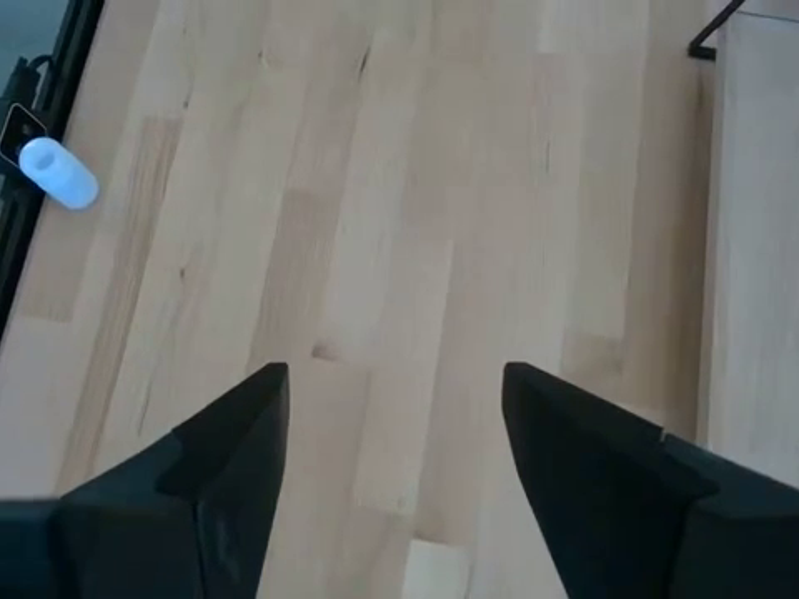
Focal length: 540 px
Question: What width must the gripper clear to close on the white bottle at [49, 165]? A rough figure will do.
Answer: 0.03 meters

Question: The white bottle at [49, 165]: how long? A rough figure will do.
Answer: 0.06 meters

